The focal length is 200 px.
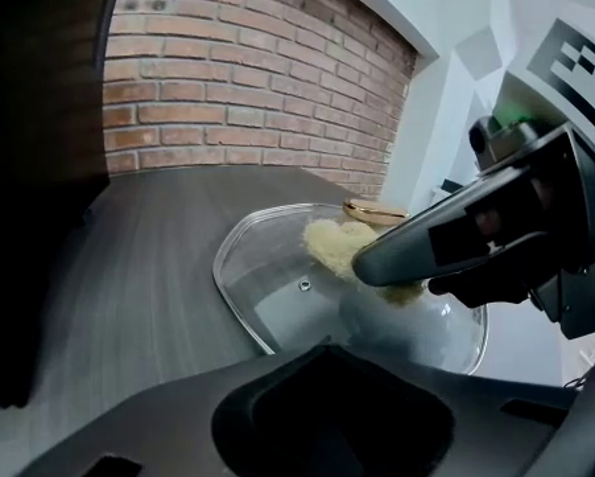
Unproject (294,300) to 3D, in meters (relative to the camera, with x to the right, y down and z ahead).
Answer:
(-0.003, 0.052, 0.164)

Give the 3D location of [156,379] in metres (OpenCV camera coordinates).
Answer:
(-0.088, 0.083, 0.093)

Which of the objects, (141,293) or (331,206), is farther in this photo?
(331,206)

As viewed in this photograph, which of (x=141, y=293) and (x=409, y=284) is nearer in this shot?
(x=409, y=284)

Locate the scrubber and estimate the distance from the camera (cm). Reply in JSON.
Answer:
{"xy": [331, 241], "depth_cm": 13.6}

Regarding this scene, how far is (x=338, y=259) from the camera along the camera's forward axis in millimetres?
133

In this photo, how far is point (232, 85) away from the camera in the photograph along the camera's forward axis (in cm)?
49.1

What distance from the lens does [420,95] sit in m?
0.758

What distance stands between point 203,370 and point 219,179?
0.435 meters

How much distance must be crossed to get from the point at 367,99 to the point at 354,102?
0.267 ft

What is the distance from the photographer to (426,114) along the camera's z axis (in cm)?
75.8

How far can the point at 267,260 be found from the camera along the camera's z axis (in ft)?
0.685

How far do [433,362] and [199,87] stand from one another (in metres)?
0.714

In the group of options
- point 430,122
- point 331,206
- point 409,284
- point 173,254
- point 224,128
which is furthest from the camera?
point 430,122

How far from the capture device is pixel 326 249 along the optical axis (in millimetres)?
136

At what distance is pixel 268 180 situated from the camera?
0.493 metres

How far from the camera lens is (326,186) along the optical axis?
0.516 meters

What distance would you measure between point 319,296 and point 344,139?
31.02 inches
